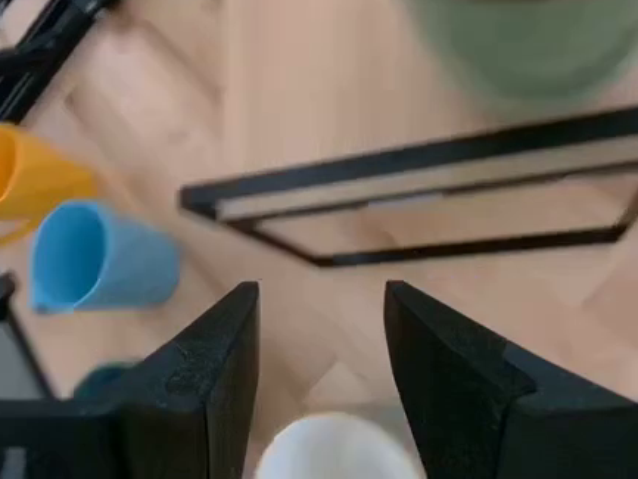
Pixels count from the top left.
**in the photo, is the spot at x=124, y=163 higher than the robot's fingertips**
Yes.

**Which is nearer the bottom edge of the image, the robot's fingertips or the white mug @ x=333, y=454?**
The white mug @ x=333, y=454 is nearer the bottom of the image than the robot's fingertips.

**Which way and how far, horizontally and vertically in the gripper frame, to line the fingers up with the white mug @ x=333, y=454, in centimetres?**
Shift 2 cm to the right and 14 cm down.

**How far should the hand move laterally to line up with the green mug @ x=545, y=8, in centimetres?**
Probably 5 cm to the right.

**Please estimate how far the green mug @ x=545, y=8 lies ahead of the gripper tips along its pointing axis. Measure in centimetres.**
Roughly 3 cm.

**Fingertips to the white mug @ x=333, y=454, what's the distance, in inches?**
The white mug @ x=333, y=454 is 6 in away.

